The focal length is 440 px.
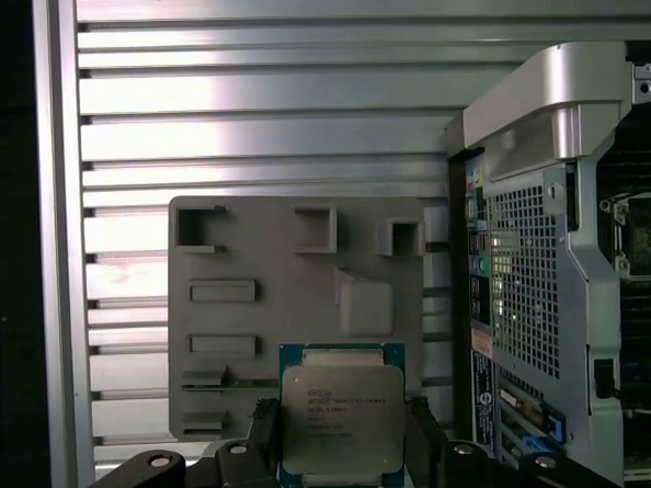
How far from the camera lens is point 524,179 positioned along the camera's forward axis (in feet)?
0.896

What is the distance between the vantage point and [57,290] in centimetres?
36.5

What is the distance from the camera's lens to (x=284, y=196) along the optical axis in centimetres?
37.1

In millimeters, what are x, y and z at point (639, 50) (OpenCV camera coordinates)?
(156, -96, 218)

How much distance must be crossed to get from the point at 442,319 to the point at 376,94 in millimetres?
205

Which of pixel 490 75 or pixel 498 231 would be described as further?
pixel 490 75

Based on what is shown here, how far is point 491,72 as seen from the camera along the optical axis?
383 millimetres

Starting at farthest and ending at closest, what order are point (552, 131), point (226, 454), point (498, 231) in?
point (498, 231) > point (552, 131) > point (226, 454)

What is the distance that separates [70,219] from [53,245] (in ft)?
0.086

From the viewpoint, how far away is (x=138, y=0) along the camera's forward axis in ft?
1.204

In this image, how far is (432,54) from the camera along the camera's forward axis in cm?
38.0

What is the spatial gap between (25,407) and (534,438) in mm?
1347

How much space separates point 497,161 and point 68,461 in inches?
16.81

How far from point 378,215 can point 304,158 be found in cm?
8.1

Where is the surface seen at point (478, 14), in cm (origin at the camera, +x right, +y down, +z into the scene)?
(13.4, -20.1, 38.2)

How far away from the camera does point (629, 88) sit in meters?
0.218

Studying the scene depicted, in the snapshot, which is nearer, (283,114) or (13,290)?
(283,114)

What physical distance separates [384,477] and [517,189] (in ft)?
0.668

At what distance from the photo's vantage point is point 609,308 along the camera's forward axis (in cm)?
21.7

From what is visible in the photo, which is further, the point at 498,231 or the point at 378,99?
the point at 378,99

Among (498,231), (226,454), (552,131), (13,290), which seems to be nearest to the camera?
(226,454)

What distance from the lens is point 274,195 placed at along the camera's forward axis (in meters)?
0.375

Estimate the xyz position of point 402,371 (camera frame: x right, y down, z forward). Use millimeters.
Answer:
(28, 46, 157)
